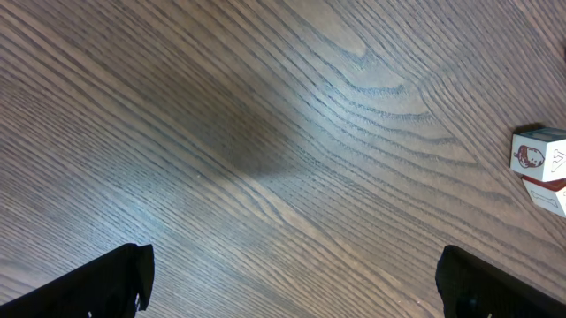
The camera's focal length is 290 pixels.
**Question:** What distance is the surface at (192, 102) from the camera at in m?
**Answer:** The camera is 0.197 m from the surface at (192, 102).

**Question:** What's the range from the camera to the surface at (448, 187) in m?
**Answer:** It's roughly 0.239 m from the lens.

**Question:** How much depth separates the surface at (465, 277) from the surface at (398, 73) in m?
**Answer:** My estimate is 0.131 m.

